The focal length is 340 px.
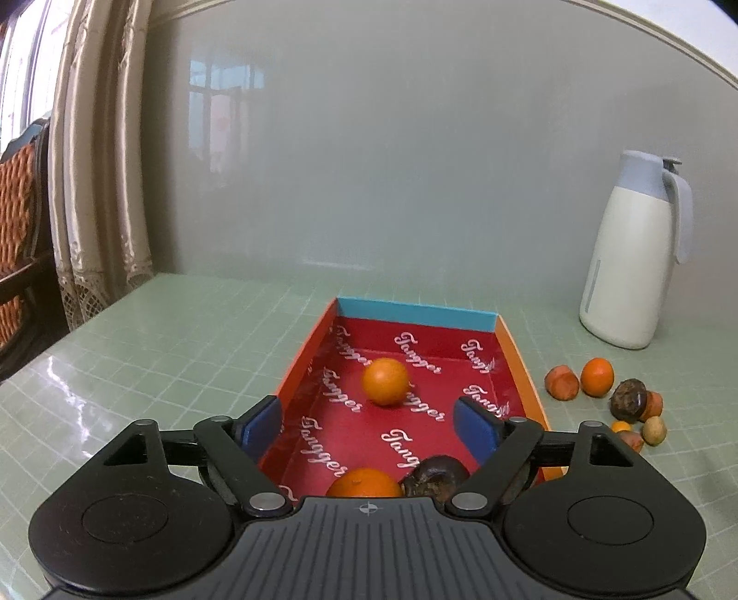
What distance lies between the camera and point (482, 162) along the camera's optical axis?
1.457 ft

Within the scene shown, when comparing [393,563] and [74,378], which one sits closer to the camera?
[393,563]

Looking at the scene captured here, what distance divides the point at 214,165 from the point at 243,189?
7.5 centimetres

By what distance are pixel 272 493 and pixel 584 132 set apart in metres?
0.57

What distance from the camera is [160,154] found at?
1.688 ft

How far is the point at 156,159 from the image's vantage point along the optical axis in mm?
519

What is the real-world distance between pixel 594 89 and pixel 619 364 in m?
0.41

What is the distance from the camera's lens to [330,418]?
0.865ft

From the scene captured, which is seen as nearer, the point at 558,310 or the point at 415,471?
the point at 415,471

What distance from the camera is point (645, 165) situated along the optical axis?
0.29m

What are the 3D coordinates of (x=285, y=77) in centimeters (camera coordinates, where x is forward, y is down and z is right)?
(43.3, -38.0, -12.9)

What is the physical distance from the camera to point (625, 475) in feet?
0.19

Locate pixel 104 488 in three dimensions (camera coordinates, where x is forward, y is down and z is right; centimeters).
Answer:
(5.2, 3.7, -5.7)

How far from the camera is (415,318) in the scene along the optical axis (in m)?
0.34

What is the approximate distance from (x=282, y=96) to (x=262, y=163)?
11.6cm

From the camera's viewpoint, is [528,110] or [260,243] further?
[260,243]

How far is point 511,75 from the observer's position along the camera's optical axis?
37.8 centimetres
